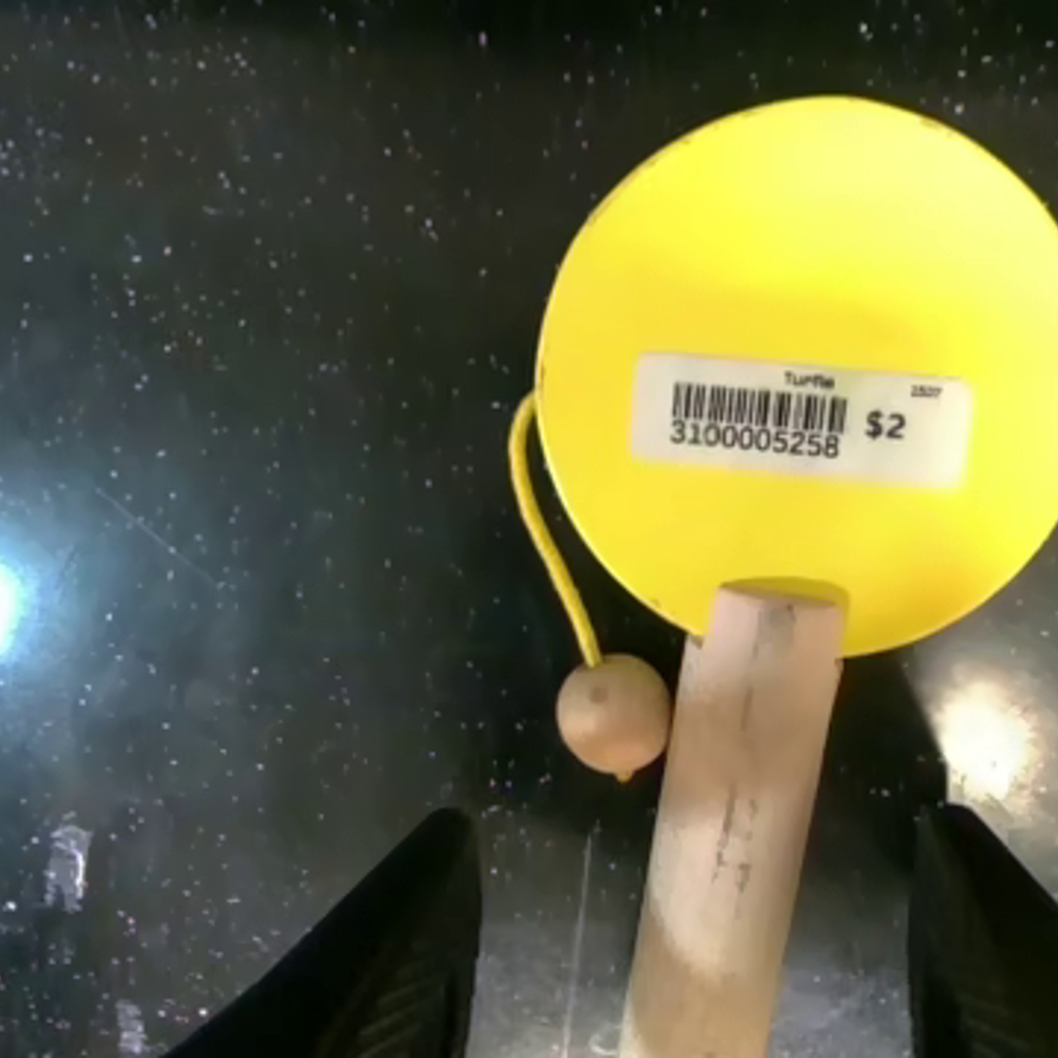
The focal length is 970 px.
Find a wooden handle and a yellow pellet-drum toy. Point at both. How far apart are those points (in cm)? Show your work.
Wooden handle: pixel (727, 809), depth ≈ 8.5 cm
Yellow pellet-drum toy: pixel (818, 371), depth ≈ 8.3 cm
Offset in the image plane ≈ 3.9 cm
Depth offset = 8.5 - 8.3 = 0.2 cm
Straight-line distance = √(offset in the image plane² + depth offset²) = √(3.9² + 0.2²) = 3.9 cm
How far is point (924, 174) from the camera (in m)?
0.08
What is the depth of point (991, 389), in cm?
8.2
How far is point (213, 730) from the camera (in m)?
0.11
